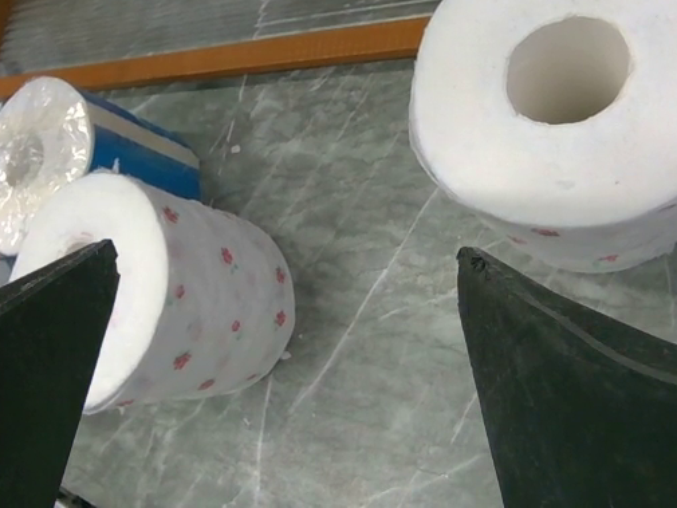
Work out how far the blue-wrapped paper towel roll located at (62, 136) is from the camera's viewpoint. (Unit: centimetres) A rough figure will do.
About 34 centimeters
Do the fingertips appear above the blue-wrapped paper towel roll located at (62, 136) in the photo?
No
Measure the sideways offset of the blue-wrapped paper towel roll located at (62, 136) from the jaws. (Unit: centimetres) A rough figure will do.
Left 13 centimeters
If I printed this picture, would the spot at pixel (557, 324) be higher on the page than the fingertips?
No
